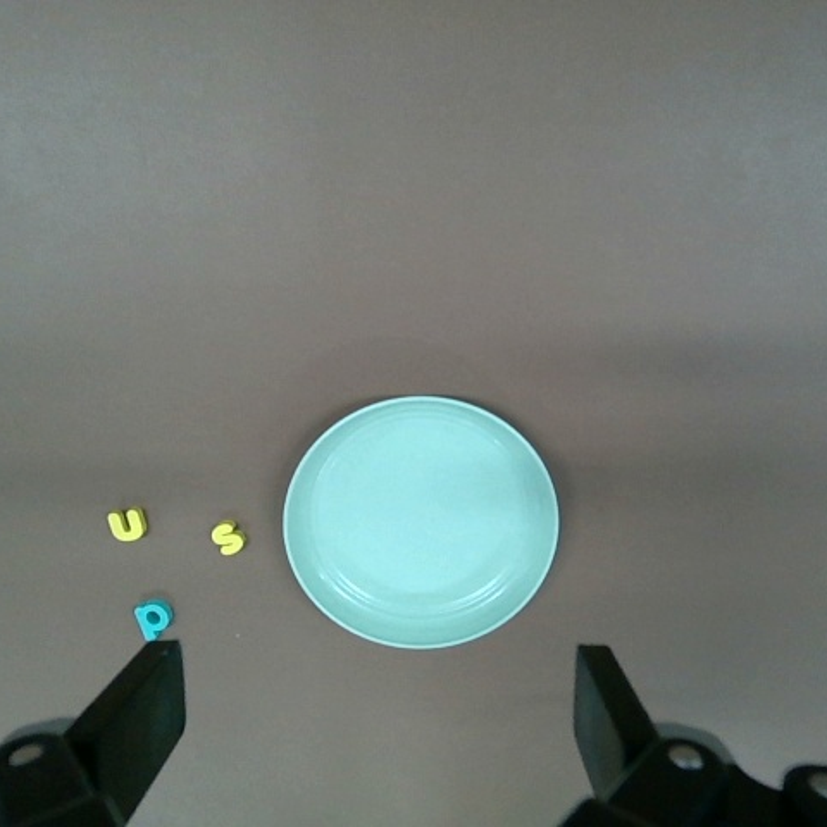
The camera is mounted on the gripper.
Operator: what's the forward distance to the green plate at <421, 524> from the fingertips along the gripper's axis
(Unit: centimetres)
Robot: 33.2 cm ahead.
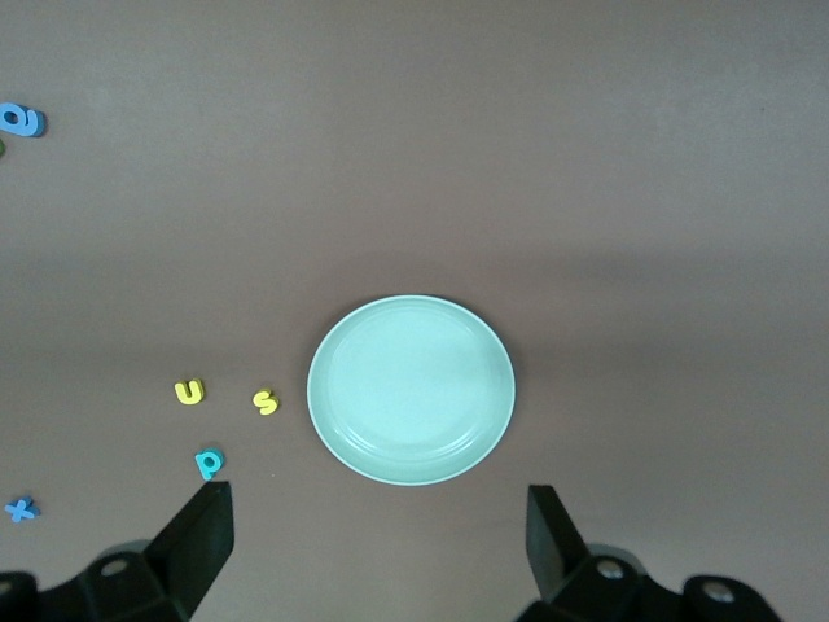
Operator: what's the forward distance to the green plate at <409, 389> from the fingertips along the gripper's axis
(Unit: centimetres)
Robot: 33.0 cm ahead.
